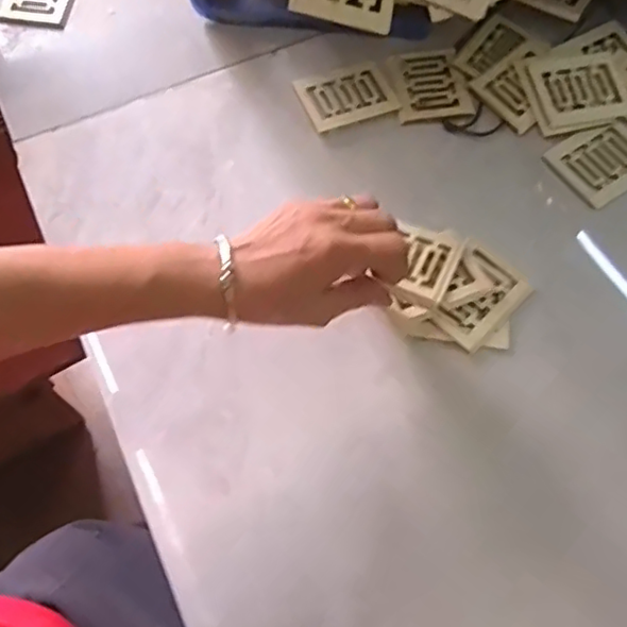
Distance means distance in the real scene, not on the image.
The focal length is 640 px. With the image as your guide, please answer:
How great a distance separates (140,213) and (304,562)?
11.82 inches

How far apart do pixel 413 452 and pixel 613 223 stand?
0.848 feet

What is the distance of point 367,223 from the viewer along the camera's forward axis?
378 mm

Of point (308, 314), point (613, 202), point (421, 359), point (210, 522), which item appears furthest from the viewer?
point (613, 202)

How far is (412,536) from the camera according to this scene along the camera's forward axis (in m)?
0.42

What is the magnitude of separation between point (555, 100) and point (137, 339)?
40.8 centimetres

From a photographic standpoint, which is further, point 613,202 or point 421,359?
point 613,202

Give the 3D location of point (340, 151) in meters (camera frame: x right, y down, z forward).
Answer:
(0.023, -0.139, 0.548)

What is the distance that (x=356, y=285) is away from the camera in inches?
15.95

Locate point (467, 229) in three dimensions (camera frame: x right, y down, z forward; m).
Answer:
(0.126, -0.069, 0.528)

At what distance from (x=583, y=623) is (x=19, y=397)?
0.78 metres

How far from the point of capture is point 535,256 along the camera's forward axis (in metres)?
0.52

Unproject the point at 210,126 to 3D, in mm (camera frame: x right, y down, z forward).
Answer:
(-90, -163, 558)

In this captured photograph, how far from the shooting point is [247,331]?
483mm

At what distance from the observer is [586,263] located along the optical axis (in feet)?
1.67

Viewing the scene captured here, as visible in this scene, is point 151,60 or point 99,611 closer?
point 99,611

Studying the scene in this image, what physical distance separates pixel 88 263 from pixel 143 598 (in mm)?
248

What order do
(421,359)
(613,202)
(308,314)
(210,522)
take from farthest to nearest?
1. (613,202)
2. (421,359)
3. (210,522)
4. (308,314)

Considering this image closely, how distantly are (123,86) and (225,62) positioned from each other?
96 millimetres

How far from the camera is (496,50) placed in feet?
1.95

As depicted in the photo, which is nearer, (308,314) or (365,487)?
(308,314)

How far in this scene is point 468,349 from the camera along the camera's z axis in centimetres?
47.6

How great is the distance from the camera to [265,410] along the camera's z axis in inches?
18.17
